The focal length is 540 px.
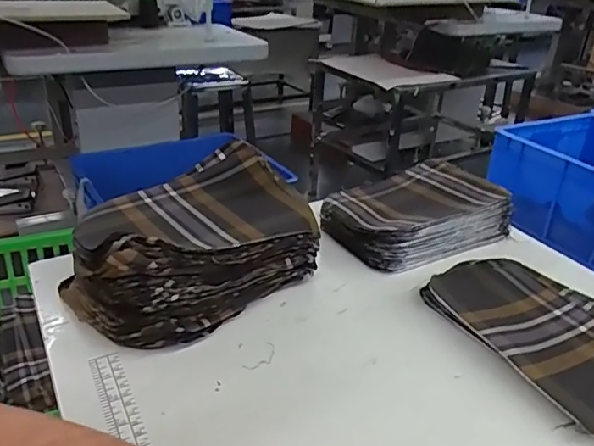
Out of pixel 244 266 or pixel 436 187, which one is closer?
pixel 244 266

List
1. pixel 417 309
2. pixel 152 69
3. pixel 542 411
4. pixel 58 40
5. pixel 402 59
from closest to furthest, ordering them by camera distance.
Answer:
pixel 542 411, pixel 417 309, pixel 58 40, pixel 152 69, pixel 402 59

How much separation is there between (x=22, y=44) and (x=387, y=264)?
1.276 meters

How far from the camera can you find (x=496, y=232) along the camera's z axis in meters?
0.631

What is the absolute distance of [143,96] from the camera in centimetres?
181.7

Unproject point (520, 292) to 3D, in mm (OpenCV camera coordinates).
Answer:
(222, 69, 535)

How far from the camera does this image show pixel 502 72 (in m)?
2.444

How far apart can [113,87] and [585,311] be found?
1.531 meters

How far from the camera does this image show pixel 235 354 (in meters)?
0.445

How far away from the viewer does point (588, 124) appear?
1405 millimetres

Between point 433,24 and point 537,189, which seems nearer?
point 537,189

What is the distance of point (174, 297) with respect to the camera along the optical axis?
0.426 meters

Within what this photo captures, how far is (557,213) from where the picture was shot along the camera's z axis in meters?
1.169

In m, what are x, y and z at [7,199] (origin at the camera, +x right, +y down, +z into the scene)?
(-1.093, -0.088, 2.035)

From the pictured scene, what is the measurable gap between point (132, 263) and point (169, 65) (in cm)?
140.0

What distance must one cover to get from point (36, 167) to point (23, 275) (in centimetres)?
174.6

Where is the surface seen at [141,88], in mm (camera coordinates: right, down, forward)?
(-509, -439, 1763)

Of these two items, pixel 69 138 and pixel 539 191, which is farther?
pixel 69 138

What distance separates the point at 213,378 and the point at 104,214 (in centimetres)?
18.3

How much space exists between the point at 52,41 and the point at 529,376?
1.414 metres

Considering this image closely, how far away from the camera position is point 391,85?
2.022 meters

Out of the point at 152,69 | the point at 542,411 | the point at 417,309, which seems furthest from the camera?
the point at 152,69

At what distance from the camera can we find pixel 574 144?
4.674 ft
